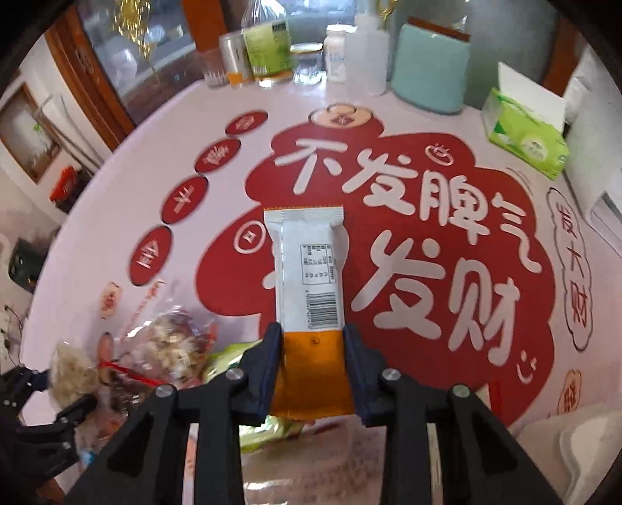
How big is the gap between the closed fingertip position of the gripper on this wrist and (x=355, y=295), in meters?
0.043

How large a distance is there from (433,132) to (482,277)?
187mm

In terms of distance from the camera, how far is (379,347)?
142mm

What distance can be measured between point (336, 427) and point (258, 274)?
4.65 inches

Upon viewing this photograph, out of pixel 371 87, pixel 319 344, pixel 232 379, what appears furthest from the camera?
pixel 371 87

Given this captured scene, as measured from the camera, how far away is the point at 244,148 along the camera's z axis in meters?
0.233

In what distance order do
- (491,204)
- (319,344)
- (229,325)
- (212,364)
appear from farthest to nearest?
(491,204), (229,325), (212,364), (319,344)

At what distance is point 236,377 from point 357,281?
0.356ft

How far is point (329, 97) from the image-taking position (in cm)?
27.0

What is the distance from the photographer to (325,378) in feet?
0.329

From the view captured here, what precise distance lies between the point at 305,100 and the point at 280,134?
0.301 feet

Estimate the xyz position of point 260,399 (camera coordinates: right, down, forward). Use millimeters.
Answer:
(-17, 44, 68)

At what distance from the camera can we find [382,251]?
16.8 centimetres

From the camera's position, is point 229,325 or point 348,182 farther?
point 348,182

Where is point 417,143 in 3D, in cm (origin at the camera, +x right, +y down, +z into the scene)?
(11.6, -13.5, 21.7)

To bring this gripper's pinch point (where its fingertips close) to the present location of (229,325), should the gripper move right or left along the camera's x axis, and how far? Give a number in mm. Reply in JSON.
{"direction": "left", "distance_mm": 58}

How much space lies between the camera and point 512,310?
0.138 metres

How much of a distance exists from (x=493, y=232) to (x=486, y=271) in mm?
44

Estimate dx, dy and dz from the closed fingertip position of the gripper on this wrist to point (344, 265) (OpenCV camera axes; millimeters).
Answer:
(22, -38, 38)

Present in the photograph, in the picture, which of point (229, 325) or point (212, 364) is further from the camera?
point (229, 325)

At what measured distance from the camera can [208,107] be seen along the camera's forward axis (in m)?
0.299

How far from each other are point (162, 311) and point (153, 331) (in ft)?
0.131

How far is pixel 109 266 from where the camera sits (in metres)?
0.189

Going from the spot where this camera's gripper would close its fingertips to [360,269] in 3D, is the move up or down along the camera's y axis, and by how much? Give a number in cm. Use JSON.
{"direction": "up", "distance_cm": 3.5}

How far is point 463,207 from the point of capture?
7.06 inches

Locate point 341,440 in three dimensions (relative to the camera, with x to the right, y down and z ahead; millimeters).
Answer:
(18, 108, 119)

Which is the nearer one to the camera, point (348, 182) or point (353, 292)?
point (353, 292)
